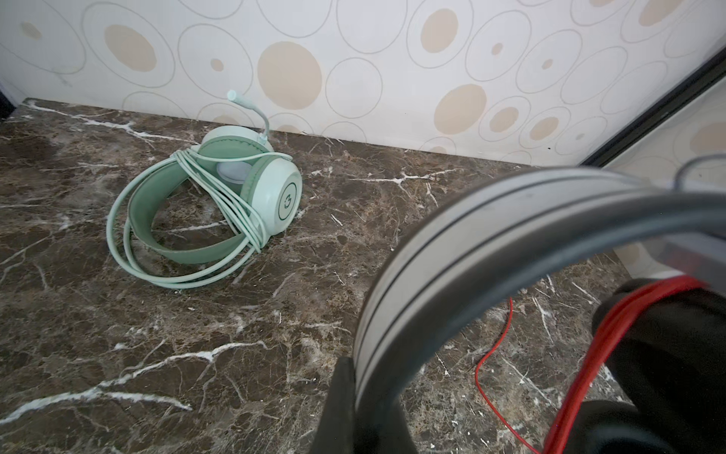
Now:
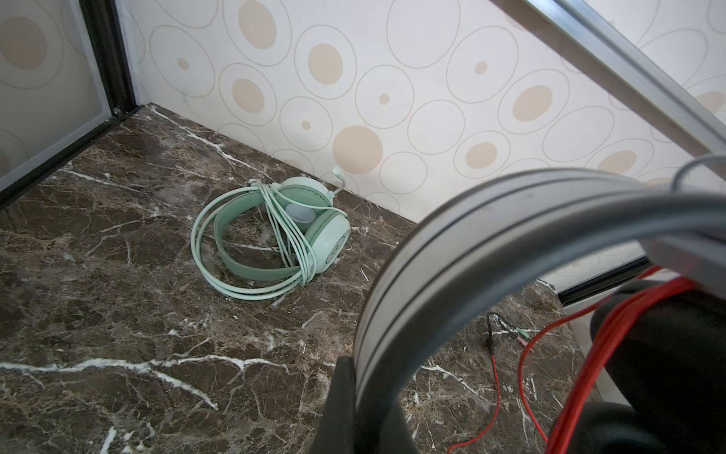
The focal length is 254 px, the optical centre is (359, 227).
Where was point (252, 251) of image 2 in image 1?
[196, 232]
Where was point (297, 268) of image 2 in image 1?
[243, 234]
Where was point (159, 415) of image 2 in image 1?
[123, 435]
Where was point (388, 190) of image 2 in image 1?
[344, 117]
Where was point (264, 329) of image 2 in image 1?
[228, 311]
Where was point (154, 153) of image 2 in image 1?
[46, 156]
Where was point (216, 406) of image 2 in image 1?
[189, 407]
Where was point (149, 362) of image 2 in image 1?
[98, 386]
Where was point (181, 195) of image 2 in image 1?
[94, 195]
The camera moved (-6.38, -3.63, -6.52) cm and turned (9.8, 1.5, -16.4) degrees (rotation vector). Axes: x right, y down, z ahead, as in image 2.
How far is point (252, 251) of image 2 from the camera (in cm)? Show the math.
Same point in image 1: (196, 232)
Lens distortion: small
Corrected for the turn = (196, 232) rotated by (-9.8, -1.5, 16.4) degrees = (185, 227)
Parallax in x = 185 - 252 = -67 px
Pixels from centre = 185 - 359 = -174 px
Depth = (focal length * move right - pixels from centre * move ahead) / parallax = (254 * (-6.38) - (-174) * (-6.52)) / (-67) = (-1620.52 - 1134.48) / (-67) = -2755 / (-67) = 41.1 cm
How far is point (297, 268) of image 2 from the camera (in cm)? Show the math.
Same point in image 1: (243, 234)
Lens distortion: small
Corrected for the turn = (243, 234) rotated by (-9.8, -1.5, 16.4) degrees = (231, 243)
Parallax in x = 231 - 297 = -66 px
Pixels from centre = 231 - 359 = -128 px
Depth = (focal length * move right - pixels from centre * move ahead) / parallax = (254 * (-6.38) - (-128) * (-6.52)) / (-66) = (-1620.52 - 834.56) / (-66) = -2455.08 / (-66) = 37.2 cm
